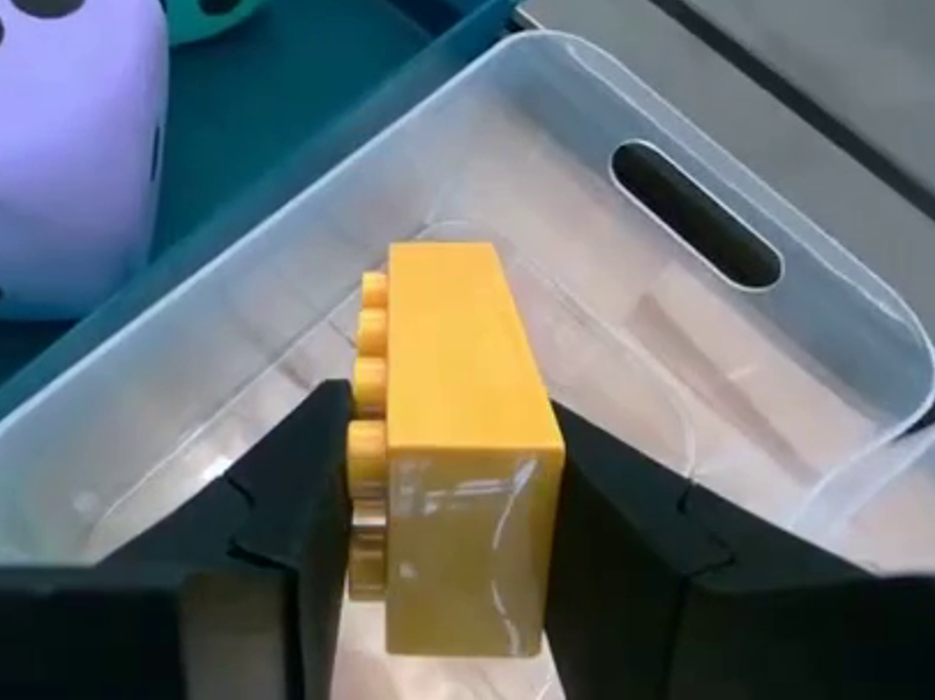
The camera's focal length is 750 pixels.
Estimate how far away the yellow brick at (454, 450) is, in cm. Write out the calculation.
Physical span ≈ 2.4 cm
Edge pixels: (347, 450), (564, 450)
Span in the image = 564 - 347 = 217 px
Depth = focal length · physical span / span in the image = 750 · 2.4 / 217 = 8.3 cm
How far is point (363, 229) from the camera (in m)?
0.227
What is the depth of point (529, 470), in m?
0.081
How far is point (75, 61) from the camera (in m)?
0.166
